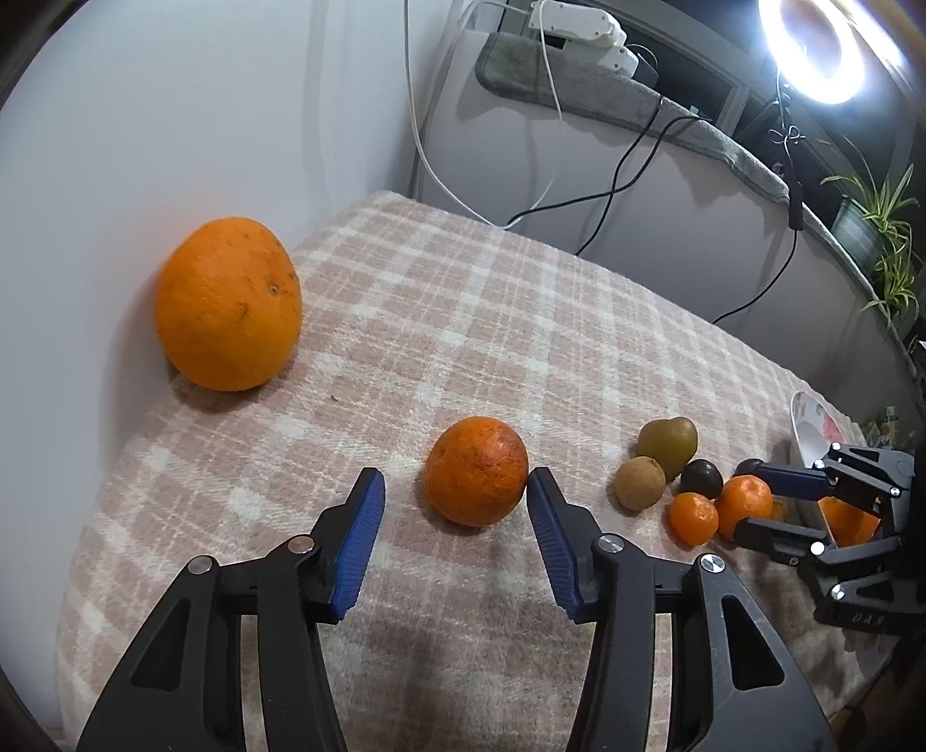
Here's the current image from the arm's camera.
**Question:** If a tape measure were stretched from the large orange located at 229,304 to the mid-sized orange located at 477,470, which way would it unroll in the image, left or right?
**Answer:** Right

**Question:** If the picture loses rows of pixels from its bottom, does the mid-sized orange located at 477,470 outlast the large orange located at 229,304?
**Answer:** No

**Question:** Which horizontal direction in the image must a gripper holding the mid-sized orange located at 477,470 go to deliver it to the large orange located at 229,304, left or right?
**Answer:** Left

